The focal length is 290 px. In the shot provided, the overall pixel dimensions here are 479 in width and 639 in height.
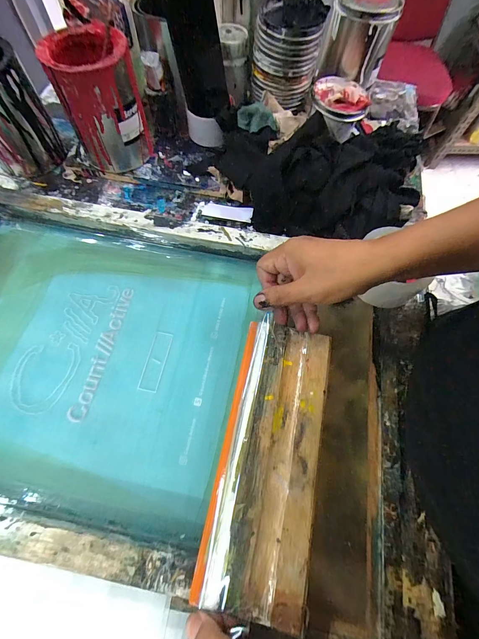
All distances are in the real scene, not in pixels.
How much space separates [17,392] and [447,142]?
219.2cm

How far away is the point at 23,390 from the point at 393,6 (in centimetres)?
78.6

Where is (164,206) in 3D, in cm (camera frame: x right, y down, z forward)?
(-12.2, -18.5, 46.6)

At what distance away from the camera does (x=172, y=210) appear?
1.524ft

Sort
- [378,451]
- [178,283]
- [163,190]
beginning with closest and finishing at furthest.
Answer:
[378,451] < [178,283] < [163,190]

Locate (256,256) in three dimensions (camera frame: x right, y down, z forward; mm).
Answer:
(25, -91, 413)

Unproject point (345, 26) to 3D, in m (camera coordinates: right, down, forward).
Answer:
(0.181, -0.502, 0.490)

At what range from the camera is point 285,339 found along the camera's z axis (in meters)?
0.331

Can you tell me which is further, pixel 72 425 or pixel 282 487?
pixel 72 425

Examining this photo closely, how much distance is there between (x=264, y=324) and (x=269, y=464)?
14.6 centimetres

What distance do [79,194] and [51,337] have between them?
0.254m

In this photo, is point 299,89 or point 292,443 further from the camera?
point 299,89

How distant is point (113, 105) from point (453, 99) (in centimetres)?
215.6

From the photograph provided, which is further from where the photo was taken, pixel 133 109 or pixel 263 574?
pixel 133 109

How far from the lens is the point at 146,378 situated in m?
0.355

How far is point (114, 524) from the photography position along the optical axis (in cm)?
27.7

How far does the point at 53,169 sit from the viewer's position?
0.484m

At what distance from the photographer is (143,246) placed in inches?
16.78

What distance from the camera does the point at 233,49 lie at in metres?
0.455

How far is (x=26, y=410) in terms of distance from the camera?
13.04 inches

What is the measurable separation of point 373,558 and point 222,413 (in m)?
0.213

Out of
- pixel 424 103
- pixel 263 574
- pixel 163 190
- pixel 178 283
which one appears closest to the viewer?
pixel 263 574

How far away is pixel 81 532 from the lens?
0.269 meters
